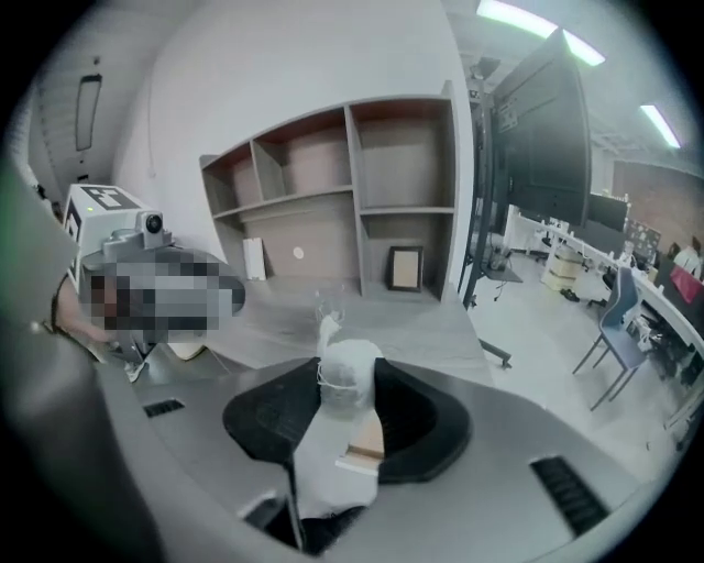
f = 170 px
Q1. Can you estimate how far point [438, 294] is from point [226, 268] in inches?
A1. About 22 inches, straight-line.

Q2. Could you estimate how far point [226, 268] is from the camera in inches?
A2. Around 5 inches.

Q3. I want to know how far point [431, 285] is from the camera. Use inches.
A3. Close to 23 inches.

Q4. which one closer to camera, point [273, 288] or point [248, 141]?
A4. Point [248, 141] sits closer.

